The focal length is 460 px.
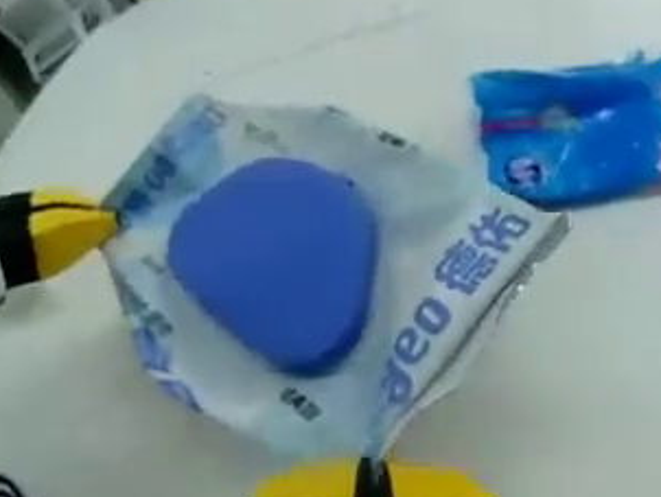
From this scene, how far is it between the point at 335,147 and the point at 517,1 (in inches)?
11.09

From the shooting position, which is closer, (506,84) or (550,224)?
(550,224)

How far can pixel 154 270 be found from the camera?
20.0cm

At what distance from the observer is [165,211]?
21.9 cm

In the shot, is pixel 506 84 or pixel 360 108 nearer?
pixel 506 84

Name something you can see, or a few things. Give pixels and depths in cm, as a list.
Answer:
- blue packet [598,130]: 20.1 cm

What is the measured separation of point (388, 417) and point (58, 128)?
2.150ft

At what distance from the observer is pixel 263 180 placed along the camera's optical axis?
0.19 m

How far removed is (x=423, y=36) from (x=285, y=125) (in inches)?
8.06

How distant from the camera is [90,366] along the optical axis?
10.26 inches

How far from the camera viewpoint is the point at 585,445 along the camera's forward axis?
141 mm

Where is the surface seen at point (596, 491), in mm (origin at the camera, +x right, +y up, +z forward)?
(93, -87, 129)

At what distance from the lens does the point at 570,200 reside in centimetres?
20.0

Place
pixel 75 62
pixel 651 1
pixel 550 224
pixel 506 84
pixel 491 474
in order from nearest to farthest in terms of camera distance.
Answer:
pixel 550 224
pixel 491 474
pixel 506 84
pixel 651 1
pixel 75 62

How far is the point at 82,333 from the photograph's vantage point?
28.2 cm

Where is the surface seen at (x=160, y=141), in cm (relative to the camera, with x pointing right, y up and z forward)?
(-8.8, 5.5, 22.5)

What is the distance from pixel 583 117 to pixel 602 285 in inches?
3.63

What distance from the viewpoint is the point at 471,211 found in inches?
5.25
